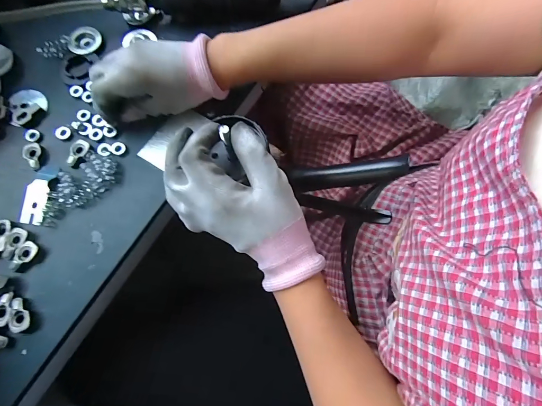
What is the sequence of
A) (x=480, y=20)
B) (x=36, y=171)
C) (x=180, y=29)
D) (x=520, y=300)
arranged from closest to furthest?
1. (x=520, y=300)
2. (x=480, y=20)
3. (x=36, y=171)
4. (x=180, y=29)

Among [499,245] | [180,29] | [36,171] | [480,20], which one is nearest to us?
[499,245]

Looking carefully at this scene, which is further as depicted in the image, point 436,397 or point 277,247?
point 277,247

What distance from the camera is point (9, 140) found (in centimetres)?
32.3

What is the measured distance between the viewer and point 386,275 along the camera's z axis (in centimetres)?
30.4

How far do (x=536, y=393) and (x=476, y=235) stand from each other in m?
0.088

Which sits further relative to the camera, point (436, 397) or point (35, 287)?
point (35, 287)

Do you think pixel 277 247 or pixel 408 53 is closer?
pixel 277 247

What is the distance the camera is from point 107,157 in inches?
12.22

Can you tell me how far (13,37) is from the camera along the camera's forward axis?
36.1 cm

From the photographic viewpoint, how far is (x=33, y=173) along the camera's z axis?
0.308m

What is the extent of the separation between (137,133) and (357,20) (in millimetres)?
245

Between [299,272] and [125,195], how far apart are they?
194 mm

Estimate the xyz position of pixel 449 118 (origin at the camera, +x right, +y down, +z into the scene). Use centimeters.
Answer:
(27.2, -13.0, 46.1)

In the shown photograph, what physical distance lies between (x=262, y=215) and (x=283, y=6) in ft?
0.936

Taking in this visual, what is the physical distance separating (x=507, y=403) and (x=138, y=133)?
352 mm

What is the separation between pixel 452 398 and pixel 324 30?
0.301 metres

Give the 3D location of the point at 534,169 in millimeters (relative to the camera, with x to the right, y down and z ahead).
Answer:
(153, -19, 176)

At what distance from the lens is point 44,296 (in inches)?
10.84

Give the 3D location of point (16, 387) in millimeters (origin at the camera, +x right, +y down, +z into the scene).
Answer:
(-212, 154, 251)

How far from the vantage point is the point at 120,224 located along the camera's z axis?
0.981 feet

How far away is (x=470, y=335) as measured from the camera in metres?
0.164

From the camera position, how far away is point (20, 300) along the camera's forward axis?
26.9 cm
